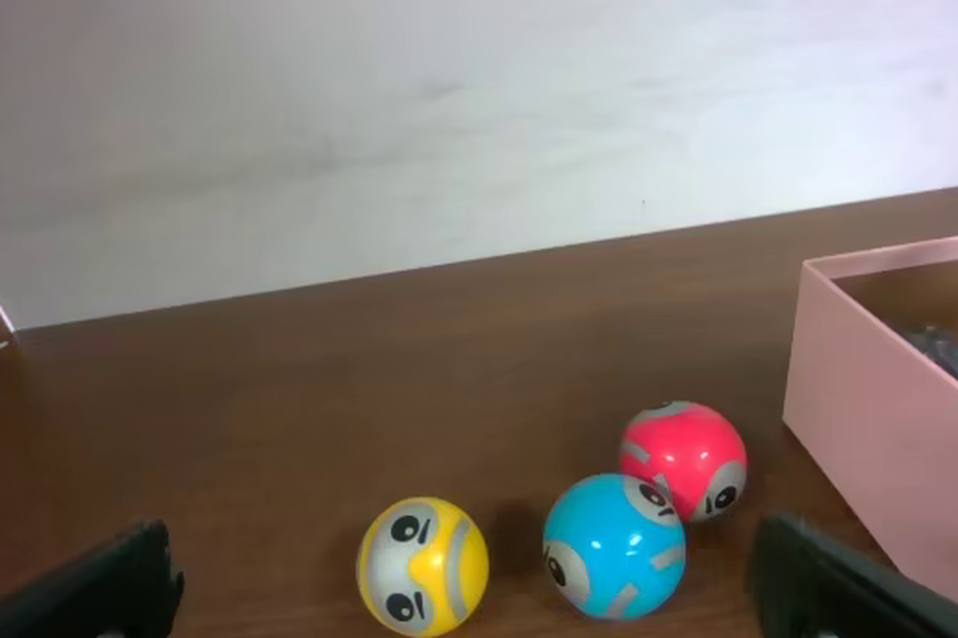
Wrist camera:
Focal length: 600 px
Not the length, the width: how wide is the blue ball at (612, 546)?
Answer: That'd be about 5.6cm.
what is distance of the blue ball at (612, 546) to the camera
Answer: It's about 23.3cm away.
